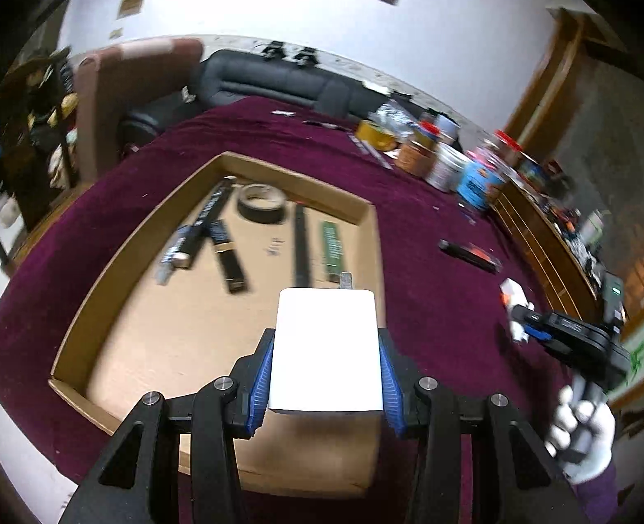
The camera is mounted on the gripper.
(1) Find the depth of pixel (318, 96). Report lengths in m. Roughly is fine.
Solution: Its depth is about 1.25 m.
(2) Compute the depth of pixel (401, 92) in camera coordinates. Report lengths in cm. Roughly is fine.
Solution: That's 138 cm.
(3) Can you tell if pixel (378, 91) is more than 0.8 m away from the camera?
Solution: Yes
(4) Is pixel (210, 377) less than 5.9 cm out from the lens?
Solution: No
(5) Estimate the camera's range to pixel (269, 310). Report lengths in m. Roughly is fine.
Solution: Close to 0.20 m.
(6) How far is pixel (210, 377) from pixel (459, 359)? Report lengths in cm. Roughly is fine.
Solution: About 25 cm, straight-line.
